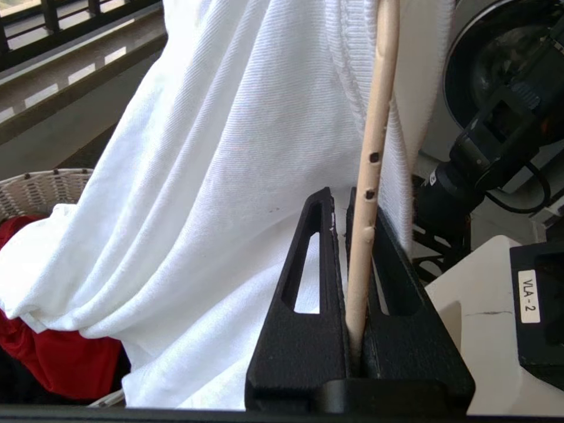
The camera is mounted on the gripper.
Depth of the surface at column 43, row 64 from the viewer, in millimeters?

852 millimeters

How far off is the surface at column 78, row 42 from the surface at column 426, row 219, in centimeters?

87.7 centimeters

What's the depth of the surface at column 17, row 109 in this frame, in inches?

29.6 inches

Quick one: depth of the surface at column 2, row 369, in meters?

0.476 meters

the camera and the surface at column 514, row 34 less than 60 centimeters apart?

No

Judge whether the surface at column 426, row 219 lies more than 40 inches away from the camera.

No

